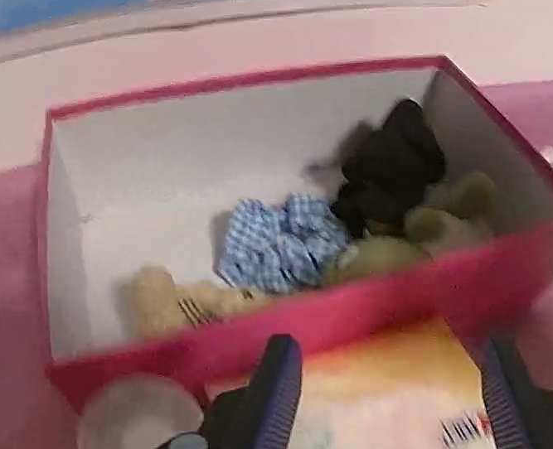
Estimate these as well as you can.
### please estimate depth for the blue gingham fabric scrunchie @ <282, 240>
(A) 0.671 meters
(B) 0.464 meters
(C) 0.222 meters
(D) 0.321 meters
(D) 0.321 meters

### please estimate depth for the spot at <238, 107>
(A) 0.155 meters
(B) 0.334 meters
(B) 0.334 meters

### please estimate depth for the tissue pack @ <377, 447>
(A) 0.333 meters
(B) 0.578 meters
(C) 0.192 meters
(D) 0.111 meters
(C) 0.192 meters

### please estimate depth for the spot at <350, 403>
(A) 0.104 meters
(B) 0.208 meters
(B) 0.208 meters

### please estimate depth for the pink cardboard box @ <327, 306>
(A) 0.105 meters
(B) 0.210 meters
(B) 0.210 meters

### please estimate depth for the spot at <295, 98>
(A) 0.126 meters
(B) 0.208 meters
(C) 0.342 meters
(C) 0.342 meters

